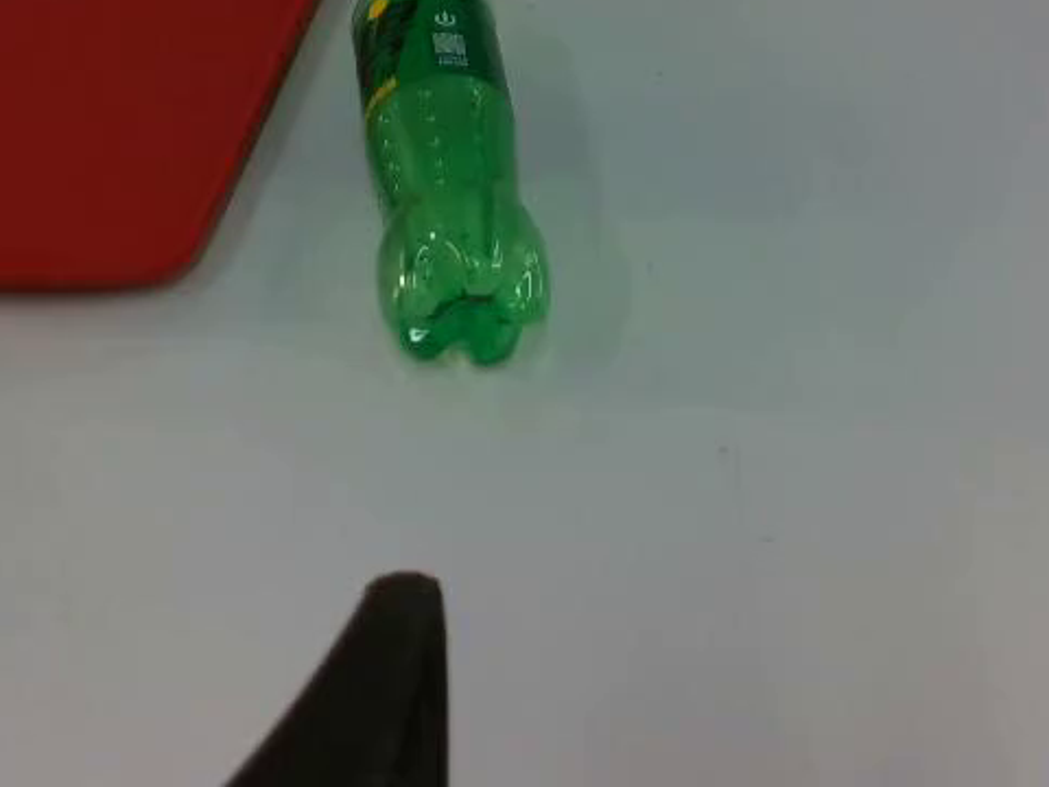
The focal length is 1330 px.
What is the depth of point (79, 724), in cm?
40.3
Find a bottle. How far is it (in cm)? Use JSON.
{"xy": [464, 272], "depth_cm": 45.8}
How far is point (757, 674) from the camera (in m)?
0.410
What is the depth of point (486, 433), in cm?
46.8
